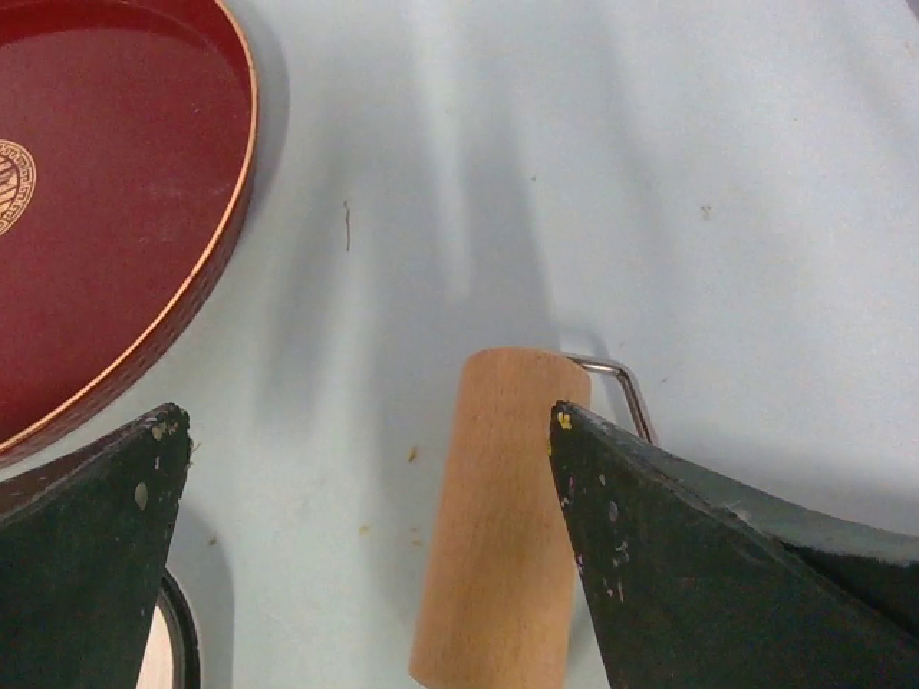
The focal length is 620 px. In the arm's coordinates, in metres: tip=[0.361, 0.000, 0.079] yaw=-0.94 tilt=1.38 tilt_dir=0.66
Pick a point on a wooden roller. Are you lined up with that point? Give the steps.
Wooden roller: pixel (491, 632)
Spot straight below the gripper: (398, 490)
Error right in the picture ≈ 0.026 m
Error up in the picture ≈ -0.045 m
Picture right, in the arm's axes = (cos(yaw), sin(yaw)) = (cos(-0.94), sin(-0.94)) = (0.590, -0.808)
Picture up, in the arm's axes = (-sin(yaw), cos(yaw)) = (0.808, 0.590)
Move = error right × picture right + error up × picture up = 0.026 × (0.590, -0.808) + (-0.045) × (0.808, 0.590) = (-0.021, -0.048) m
Target = tip + move = (0.361, 0.000) + (-0.021, -0.048) = (0.340, -0.048) m
Distance to move = √((-0.021)² + (-0.048)²) = 0.052 m
Lined up (within 0.02 m)? 0.052 ≥ 0.02, so no
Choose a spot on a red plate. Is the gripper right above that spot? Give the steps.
Red plate: pixel (6, 135)
Spot straight below the gripper: (398, 490)
Error right in the picture ≈ -0.195 m
Error up in the picture ≈ 0.189 m
Picture right, in the arm's axes = (cos(yaw), sin(yaw)) = (cos(-0.94), sin(-0.94)) = (0.590, -0.808)
Picture up, in the arm's axes = (-sin(yaw), cos(yaw)) = (0.808, 0.590)
Move = error right × picture right + error up × picture up = -0.195 × (0.590, -0.808) + 0.189 × (0.808, 0.590) = (0.038, 0.269) m
Target = tip + move = (0.361, 0.000) + (0.038, 0.269) = (0.399, 0.269) m
Distance to move = √(0.038² + 0.269²) = 0.272 m
Lined up (within 0.02 m)? 0.272 ≥ 0.02, so no
